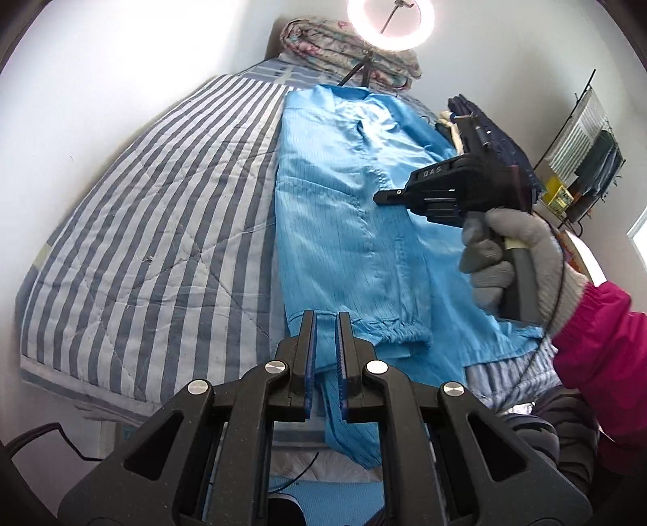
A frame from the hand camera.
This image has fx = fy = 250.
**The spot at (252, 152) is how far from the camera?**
around 30cm

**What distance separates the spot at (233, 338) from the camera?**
around 16cm

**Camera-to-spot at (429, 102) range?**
around 149cm

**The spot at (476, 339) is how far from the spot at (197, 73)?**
around 68cm

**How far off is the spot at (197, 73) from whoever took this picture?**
around 38cm

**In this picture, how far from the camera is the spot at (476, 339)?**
around 22cm

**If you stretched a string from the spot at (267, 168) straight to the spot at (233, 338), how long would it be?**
around 21cm

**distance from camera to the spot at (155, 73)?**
around 25cm

